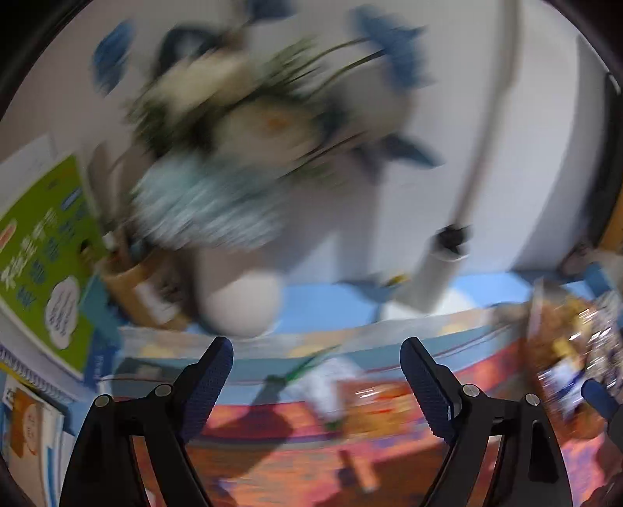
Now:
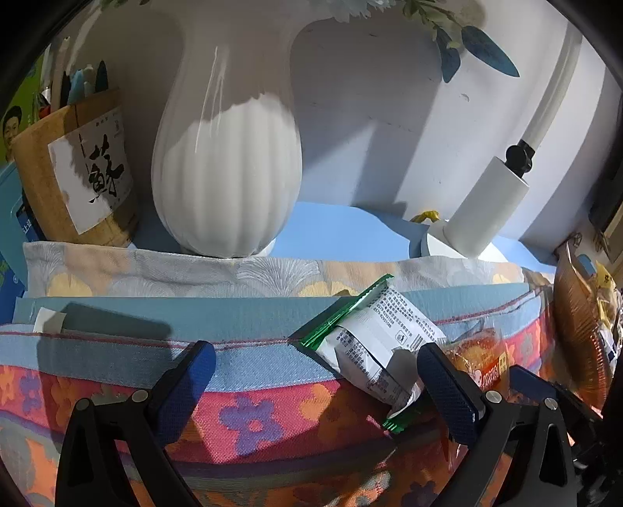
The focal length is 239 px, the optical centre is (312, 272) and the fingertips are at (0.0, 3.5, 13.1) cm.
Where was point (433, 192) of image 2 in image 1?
[403, 260]
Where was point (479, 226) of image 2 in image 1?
[424, 293]
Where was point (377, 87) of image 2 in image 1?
[328, 207]
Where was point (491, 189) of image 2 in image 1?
[425, 269]
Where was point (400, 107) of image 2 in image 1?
[350, 215]
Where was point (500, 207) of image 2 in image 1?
[437, 279]
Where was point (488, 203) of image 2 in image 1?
[428, 278]
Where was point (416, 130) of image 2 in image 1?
[369, 225]
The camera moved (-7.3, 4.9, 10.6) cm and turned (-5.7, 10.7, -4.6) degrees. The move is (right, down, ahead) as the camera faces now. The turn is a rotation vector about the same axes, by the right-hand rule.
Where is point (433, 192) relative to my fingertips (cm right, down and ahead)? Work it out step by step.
In image 1: (403, 260)
Lens distortion: too large to triangulate
Estimated depth ≈ 23.5 cm
Right of the camera ≈ 13.8 cm
Down from the camera ≈ -9.1 cm
From the fingertips = (right, down, depth) − fingertips = (13.8, -9.1, 23.5) − (0.0, 3.5, 13.1) = (13.8, -12.6, 10.4) cm
Between the fingers? no
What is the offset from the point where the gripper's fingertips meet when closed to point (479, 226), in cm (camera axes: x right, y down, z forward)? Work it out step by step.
In image 1: (424, 293)
Lens distortion: too large to triangulate
Estimated depth ≈ 18.1 cm
Right of the camera ≈ 15.6 cm
Down from the camera ≈ -4.4 cm
From the fingertips = (right, down, depth) − fingertips = (15.6, -4.4, 18.1) − (0.0, 3.5, 13.1) = (15.6, -7.9, 5.0) cm
Between the fingers? no
